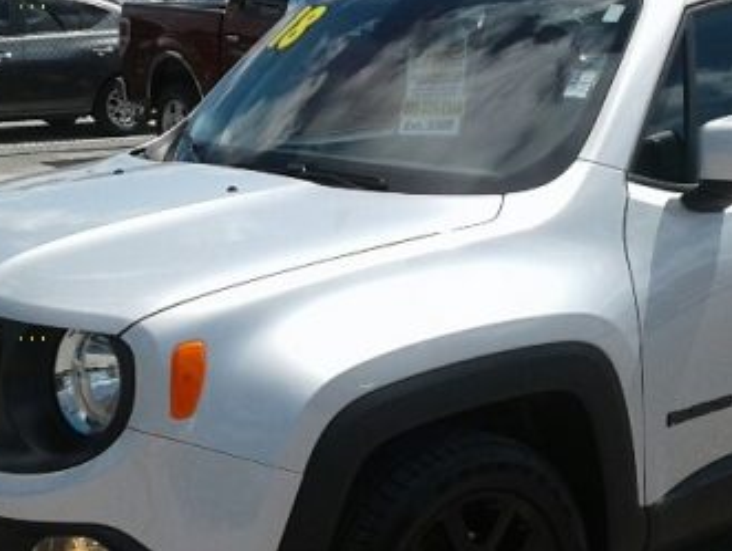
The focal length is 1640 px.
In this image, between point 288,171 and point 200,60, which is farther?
point 200,60

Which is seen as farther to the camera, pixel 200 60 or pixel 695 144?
pixel 200 60

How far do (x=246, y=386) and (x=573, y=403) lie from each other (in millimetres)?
864

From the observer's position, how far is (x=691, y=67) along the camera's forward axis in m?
4.12

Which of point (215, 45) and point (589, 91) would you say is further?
point (215, 45)

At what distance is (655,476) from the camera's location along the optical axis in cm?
390

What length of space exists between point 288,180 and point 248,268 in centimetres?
69

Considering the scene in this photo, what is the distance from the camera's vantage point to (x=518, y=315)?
140 inches

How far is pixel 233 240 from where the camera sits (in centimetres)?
354

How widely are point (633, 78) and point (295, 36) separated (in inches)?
47.7

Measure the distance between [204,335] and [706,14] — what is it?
174 centimetres

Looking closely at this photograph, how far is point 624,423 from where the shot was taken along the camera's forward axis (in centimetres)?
378

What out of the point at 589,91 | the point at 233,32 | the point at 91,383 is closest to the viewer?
the point at 91,383

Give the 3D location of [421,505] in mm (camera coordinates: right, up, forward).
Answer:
(114, -470, 3376)

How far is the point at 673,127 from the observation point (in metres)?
4.04

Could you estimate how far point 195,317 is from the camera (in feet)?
10.6

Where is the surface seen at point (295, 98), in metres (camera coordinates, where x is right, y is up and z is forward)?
(-0.19, 0.49, 4.53)

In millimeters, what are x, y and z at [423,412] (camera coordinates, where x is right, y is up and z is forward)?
(119, -281, 3376)

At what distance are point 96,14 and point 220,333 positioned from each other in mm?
15065

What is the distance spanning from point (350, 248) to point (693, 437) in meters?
1.06

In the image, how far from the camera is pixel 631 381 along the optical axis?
3782 mm

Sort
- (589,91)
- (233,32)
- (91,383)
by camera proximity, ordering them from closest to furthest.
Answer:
(91,383) < (589,91) < (233,32)

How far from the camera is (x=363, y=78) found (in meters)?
4.42
